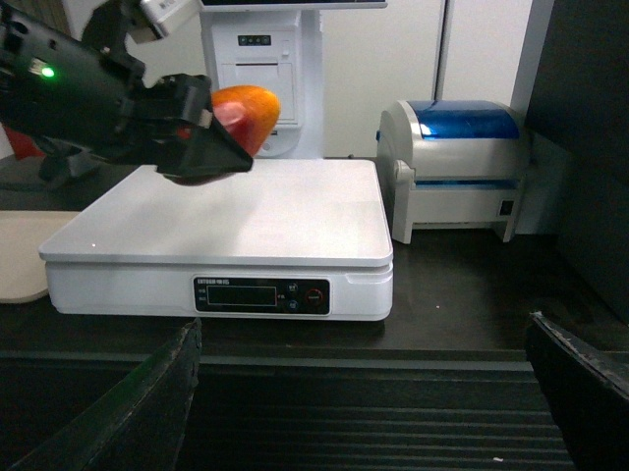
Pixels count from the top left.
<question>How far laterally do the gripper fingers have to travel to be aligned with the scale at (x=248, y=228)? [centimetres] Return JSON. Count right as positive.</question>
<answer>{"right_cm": -9.1}</answer>
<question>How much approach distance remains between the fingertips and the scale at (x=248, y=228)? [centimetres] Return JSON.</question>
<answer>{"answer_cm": 29.4}</answer>
